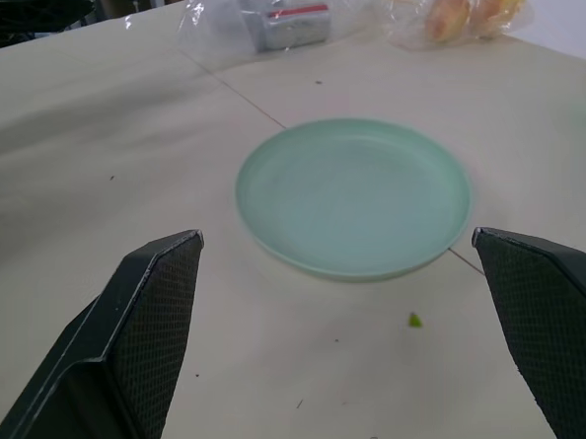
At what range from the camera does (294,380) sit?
23.0cm

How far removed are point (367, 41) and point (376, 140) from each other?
0.287 m

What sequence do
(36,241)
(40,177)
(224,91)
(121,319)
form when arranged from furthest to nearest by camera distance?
(224,91)
(40,177)
(36,241)
(121,319)

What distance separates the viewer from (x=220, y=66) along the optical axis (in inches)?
21.69

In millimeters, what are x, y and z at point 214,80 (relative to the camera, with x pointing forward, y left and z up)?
(522, 105, 187)

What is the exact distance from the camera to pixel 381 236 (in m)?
0.305

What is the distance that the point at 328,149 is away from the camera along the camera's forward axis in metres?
0.388

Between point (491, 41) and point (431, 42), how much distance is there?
0.092 meters

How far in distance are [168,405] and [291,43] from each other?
22.77 inches

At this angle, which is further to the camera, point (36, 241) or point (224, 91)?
point (224, 91)

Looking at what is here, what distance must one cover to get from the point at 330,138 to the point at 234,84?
190mm

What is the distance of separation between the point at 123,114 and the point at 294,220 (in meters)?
0.281

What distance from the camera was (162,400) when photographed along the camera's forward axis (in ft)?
0.240

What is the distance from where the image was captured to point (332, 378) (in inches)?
9.09

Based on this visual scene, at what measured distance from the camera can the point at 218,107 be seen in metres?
0.471

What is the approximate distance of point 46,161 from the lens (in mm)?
400

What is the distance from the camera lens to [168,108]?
0.473m

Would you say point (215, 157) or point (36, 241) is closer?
point (36, 241)

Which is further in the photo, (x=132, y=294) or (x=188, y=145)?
(x=188, y=145)

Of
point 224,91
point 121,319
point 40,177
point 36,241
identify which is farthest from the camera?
point 224,91

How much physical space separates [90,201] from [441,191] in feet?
1.022

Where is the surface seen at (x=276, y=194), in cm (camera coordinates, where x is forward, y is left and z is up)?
(34.4, 1.4, 2.2)

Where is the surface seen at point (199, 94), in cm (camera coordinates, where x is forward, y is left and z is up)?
(49.6, 11.9, 16.0)
